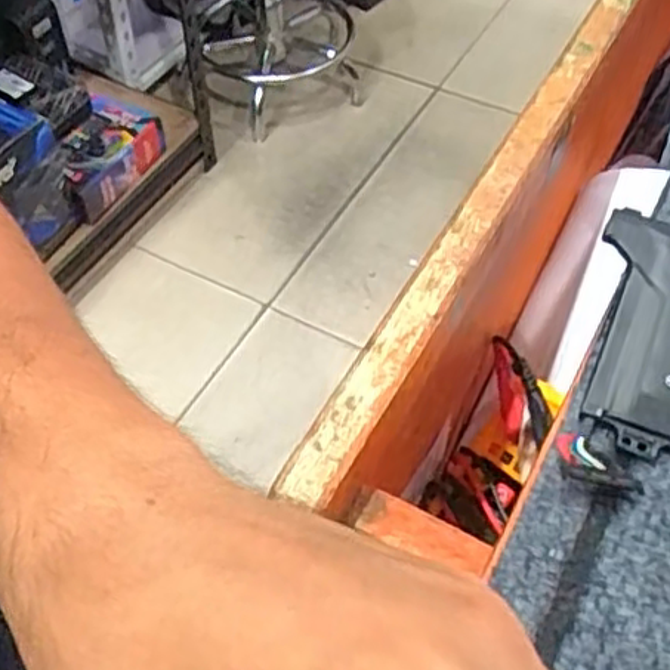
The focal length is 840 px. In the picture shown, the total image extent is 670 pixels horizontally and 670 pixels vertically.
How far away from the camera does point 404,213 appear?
4.596 ft

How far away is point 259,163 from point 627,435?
1.296 meters

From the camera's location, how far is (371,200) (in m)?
1.446

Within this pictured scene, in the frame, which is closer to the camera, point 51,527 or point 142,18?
point 51,527

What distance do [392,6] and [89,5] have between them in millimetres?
651

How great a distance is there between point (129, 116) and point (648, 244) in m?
1.145

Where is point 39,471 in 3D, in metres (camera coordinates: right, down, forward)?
(-0.063, 0.028, 0.179)

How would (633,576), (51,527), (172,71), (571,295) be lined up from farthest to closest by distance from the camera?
(172,71) → (571,295) → (633,576) → (51,527)

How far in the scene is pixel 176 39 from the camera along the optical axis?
1.582m

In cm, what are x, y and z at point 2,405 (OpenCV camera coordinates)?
(-7.9, 1.7, 20.0)

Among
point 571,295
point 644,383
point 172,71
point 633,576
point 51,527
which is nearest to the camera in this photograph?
point 51,527

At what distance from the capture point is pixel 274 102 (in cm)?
164.4

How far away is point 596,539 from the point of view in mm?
238

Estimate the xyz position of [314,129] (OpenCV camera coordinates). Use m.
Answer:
(-0.040, -0.392, 1.574)

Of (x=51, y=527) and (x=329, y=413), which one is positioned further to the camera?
(x=329, y=413)

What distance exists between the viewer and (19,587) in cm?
16.5

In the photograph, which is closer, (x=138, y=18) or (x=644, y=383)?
(x=644, y=383)

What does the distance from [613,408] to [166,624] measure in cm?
16.0

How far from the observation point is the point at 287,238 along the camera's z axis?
139.2cm

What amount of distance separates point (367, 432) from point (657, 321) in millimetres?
101

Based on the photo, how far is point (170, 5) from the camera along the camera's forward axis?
5.522 ft

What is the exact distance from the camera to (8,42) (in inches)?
53.77

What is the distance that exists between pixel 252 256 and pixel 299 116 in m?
0.382
